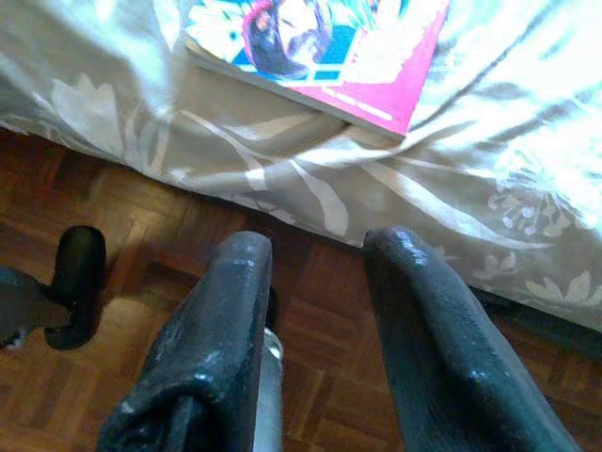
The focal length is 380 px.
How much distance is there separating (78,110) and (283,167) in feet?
0.507

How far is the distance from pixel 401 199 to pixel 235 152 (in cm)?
13.1

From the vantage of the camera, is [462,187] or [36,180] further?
[36,180]

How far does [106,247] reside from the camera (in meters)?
0.667

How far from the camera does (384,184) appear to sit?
0.936 feet

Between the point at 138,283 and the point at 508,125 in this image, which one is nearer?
the point at 508,125

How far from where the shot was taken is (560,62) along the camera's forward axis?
0.857 feet

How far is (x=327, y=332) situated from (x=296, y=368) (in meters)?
0.087

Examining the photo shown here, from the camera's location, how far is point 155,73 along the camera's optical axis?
246 mm

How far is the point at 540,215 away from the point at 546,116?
7.5 centimetres

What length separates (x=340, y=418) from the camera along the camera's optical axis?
0.699 m

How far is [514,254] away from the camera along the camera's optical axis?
1.055ft

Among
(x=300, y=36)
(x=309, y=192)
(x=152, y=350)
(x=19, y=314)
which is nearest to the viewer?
(x=152, y=350)

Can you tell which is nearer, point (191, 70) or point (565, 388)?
point (191, 70)

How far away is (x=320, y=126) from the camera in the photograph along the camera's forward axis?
0.837 feet

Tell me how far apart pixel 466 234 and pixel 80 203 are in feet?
2.093

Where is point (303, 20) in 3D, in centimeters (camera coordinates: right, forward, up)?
(0.1, 23.6, 12.6)

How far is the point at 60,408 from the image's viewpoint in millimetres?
656

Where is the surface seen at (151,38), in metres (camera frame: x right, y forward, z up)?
(-0.096, 0.236, 0.115)

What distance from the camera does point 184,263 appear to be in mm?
674

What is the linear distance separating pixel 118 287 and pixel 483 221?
24.06 inches

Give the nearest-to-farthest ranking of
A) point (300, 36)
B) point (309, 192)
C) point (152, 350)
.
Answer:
point (152, 350), point (300, 36), point (309, 192)

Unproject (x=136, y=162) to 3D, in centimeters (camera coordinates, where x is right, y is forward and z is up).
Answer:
(-13.1, 29.6, 4.5)
